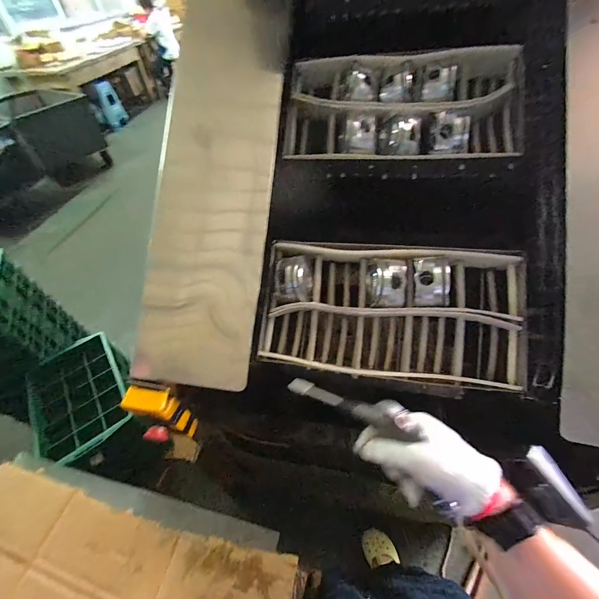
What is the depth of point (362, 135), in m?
0.53
